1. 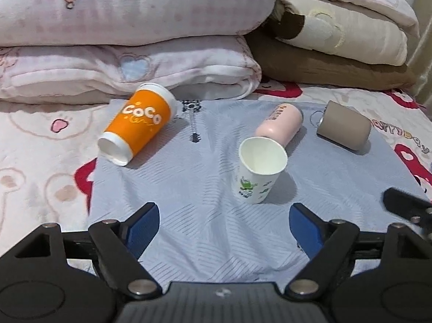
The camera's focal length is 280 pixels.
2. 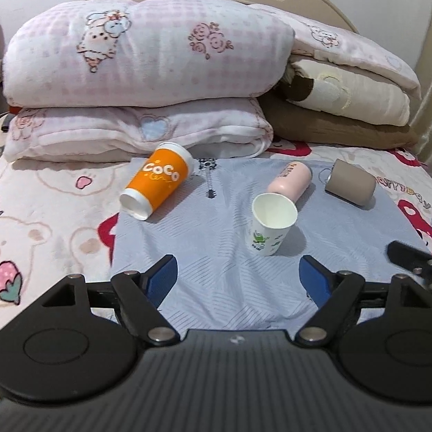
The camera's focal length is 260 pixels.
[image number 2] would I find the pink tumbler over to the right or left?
right
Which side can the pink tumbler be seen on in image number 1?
right
